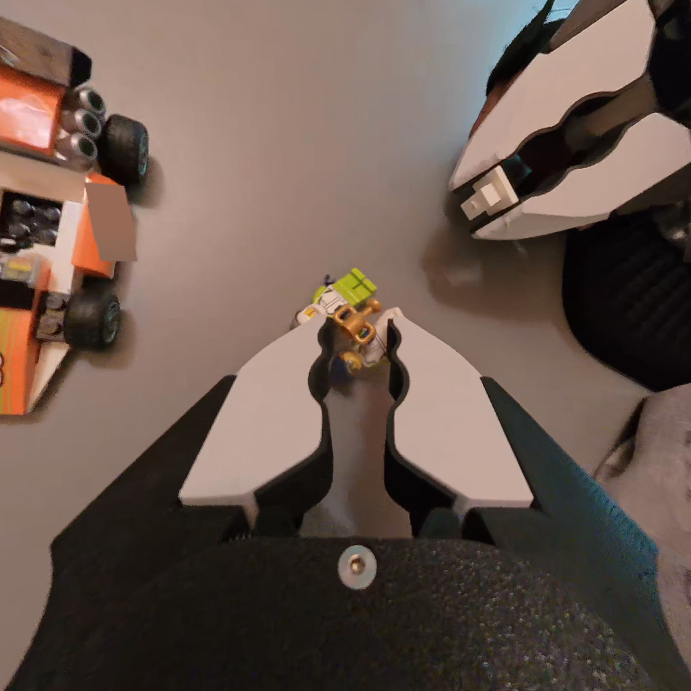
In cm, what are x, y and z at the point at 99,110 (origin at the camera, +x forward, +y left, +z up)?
(11.1, 8.0, 7.7)

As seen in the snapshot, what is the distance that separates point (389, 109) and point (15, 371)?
0.207 m

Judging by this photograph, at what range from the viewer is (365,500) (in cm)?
16.1

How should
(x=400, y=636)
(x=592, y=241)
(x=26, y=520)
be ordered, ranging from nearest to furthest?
(x=400, y=636), (x=26, y=520), (x=592, y=241)

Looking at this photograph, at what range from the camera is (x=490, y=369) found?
199mm

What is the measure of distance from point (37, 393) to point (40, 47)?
0.340 feet

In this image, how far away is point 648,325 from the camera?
0.237 metres

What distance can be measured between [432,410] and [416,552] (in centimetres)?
3.7

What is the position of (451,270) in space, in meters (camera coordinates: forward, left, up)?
(0.193, -0.064, 0.045)

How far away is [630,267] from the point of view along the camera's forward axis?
23.5 centimetres

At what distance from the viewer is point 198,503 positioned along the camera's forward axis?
2.48 inches

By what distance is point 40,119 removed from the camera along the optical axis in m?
0.103

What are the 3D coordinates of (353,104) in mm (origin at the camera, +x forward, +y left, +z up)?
(176, -5, 130)

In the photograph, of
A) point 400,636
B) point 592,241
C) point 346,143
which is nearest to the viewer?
point 400,636

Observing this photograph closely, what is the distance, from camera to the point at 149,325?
0.435 feet

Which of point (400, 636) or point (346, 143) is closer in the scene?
point (400, 636)

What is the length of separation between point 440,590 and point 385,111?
21.7 cm

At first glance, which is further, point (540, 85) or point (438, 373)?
point (540, 85)

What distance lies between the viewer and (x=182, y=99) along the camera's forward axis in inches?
5.64

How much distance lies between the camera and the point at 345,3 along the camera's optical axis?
0.178 metres

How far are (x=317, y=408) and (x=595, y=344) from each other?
24.0 centimetres

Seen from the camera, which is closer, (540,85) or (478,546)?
(478,546)
